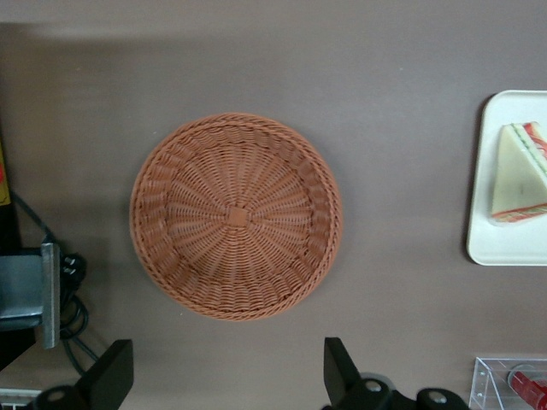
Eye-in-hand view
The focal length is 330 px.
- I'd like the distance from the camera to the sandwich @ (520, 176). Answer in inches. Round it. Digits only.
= 19
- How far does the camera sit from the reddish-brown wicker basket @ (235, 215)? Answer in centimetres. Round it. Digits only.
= 50
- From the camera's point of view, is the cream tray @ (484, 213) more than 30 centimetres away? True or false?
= true
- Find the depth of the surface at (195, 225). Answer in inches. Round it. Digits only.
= 20
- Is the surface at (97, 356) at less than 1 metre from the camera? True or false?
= true
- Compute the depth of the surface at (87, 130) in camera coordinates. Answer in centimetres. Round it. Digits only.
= 49
